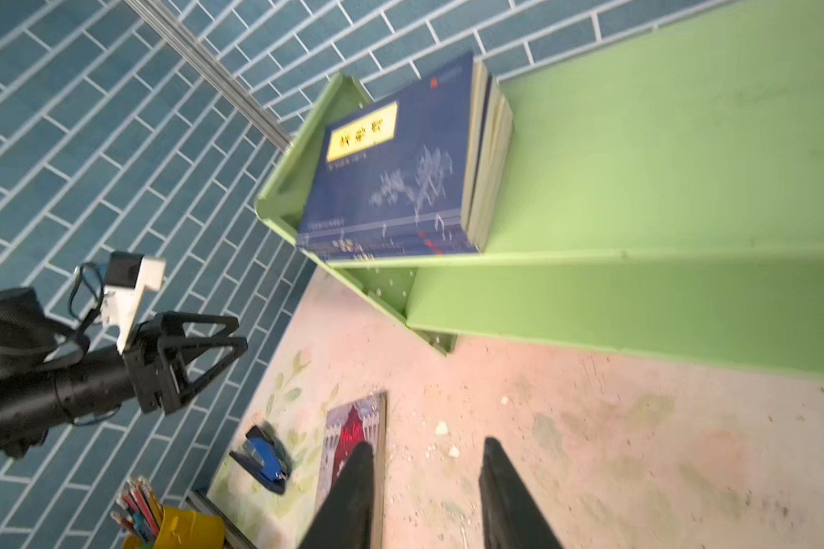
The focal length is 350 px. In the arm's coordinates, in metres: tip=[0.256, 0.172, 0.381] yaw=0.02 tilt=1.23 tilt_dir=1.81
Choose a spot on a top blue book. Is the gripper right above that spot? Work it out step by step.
Top blue book: at (387, 190)
Where the gripper would land: (622, 538)
Gap right in the picture ≈ -0.064 m
Gap up in the picture ≈ 0.203 m
Picture right, in the arm's axes = (cos(yaw), sin(yaw)) = (cos(0.02), sin(0.02)) = (1.000, 0.020)
Picture up, in the arm's axes = (-sin(yaw), cos(yaw)) = (-0.020, 1.000)
Move = gap right * picture right + gap up * picture up = -0.064 * (1.000, 0.020) + 0.203 * (-0.020, 1.000) = (-0.068, 0.202) m
New position = tip + move = (0.256, 0.172) + (-0.068, 0.202) = (0.188, 0.374) m
Distance to move = sqrt((-0.068)^2 + 0.202^2) = 0.213 m
Lined up (within 0.02 m)? 0.213 >= 0.02, so no
